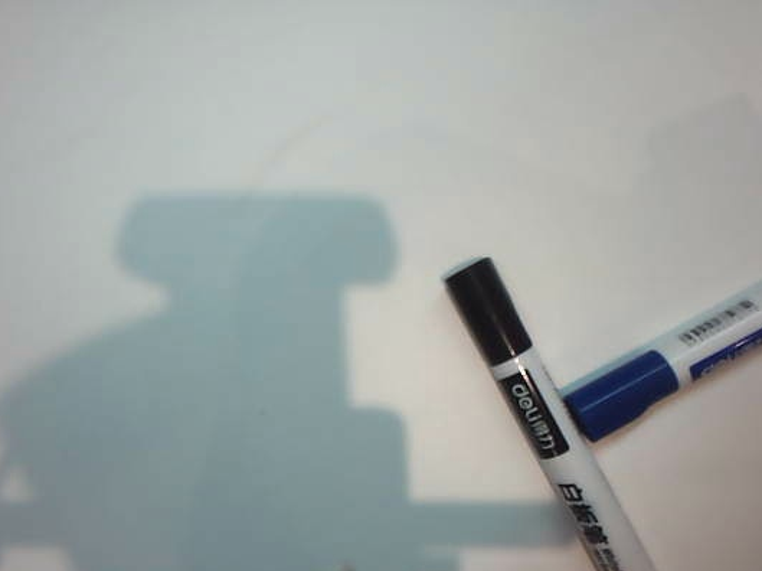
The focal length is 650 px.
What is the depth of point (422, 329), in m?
0.212
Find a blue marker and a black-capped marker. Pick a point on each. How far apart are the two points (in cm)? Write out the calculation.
Blue marker: pixel (617, 392), depth ≈ 19.6 cm
Black-capped marker: pixel (607, 534), depth ≈ 19.6 cm
Offset across the image ≈ 4.2 cm
Depth offset = 19.6 - 19.6 = 0.0 cm
Total distance = √(offset across the image² + depth offset²) = √(4.2² + 0.0²) = 4.2 cm
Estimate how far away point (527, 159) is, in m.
0.210
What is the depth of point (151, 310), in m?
0.213
